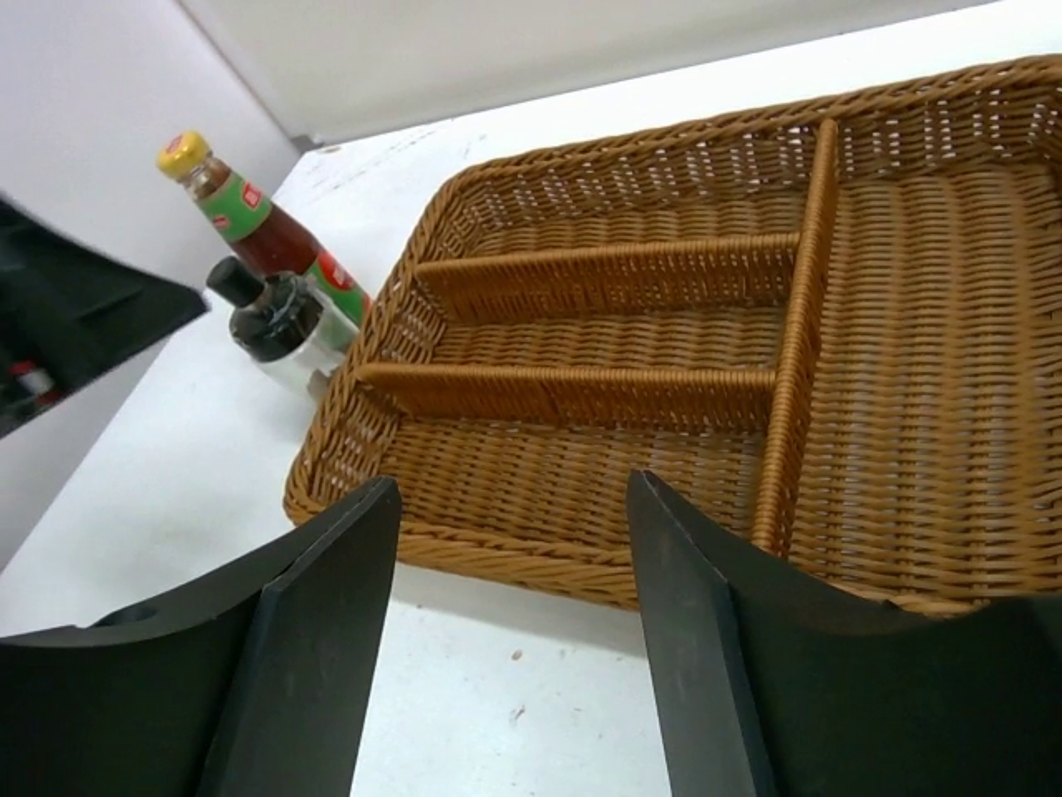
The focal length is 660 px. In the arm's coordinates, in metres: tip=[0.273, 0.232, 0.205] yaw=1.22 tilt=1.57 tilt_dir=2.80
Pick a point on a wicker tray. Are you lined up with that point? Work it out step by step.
Wicker tray: pixel (603, 308)
Where the gripper would land if it went straight down: (706, 692)
Error right in the image ≈ -0.022 m
Error up in the image ≈ 0.231 m
Image right, in the arm's axes = (cos(yaw), sin(yaw)) = (cos(1.22), sin(1.22)) = (0.344, 0.939)
Image up, in the arm's axes = (-sin(yaw), cos(yaw)) = (-0.939, 0.344)
Move = error right × image right + error up × image up = -0.022 × (0.344, 0.939) + 0.231 × (-0.939, 0.344) = (-0.224, 0.059) m
Goal = tip + move = (0.273, 0.232) + (-0.224, 0.059) = (0.049, 0.291) m
Distance to move = √((-0.224)² + 0.059²) = 0.232 m
Lined up (within 0.02 m)? 0.232 ≥ 0.02, so no
